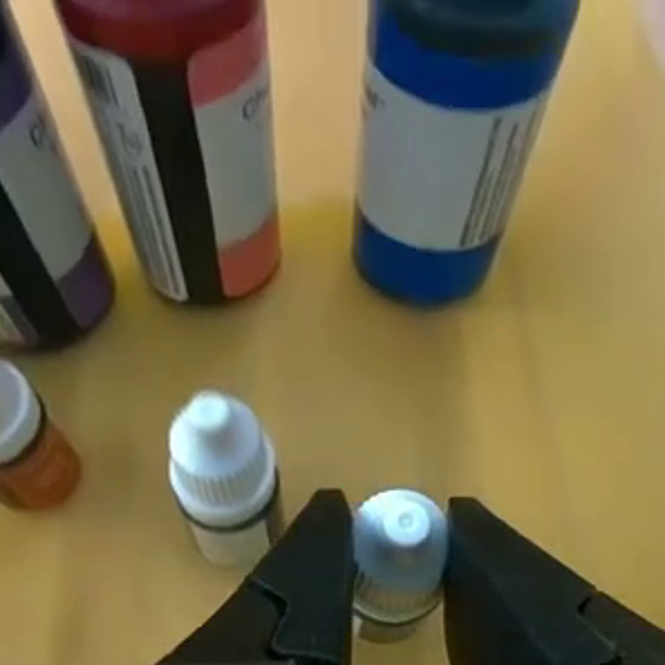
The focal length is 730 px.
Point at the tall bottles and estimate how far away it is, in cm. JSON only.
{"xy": [446, 135], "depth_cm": 12.7}
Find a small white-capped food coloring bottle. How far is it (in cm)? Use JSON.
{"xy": [397, 556], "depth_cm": 9.8}
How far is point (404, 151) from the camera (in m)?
0.134
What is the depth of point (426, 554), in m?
0.100
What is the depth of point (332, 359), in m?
0.167
